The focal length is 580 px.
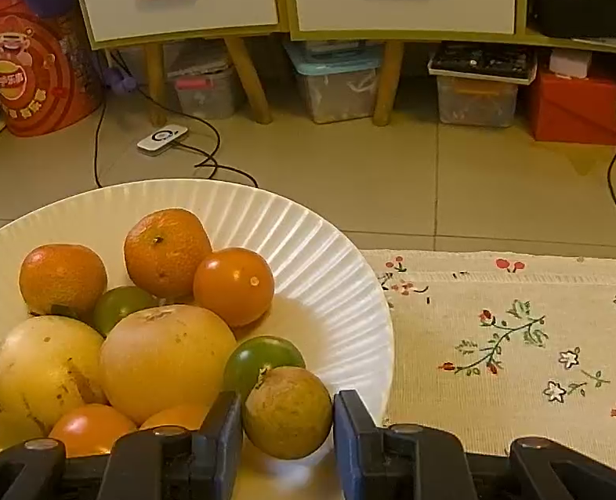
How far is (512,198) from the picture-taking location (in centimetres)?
86.2

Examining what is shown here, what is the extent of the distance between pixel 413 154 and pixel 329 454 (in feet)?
2.83

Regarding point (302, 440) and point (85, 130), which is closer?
point (302, 440)

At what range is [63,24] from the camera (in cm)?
112.4

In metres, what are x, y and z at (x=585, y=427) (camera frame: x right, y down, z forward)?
(0.105, 0.066, 0.195)

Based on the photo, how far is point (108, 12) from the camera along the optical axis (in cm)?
96.8

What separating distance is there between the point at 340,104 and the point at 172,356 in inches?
36.89

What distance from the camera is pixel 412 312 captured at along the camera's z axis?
249 millimetres

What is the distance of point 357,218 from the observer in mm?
858

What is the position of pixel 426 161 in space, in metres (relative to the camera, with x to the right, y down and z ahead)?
(0.200, -0.149, 0.962)

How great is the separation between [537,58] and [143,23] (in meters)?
0.70

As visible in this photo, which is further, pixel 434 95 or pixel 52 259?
pixel 434 95

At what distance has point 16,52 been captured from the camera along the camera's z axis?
1093 millimetres

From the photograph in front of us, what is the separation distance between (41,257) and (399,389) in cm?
15.5

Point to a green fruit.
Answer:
(260, 361)

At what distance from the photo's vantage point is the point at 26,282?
226 mm

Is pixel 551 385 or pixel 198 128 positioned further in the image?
pixel 198 128

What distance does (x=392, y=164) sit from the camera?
961 millimetres
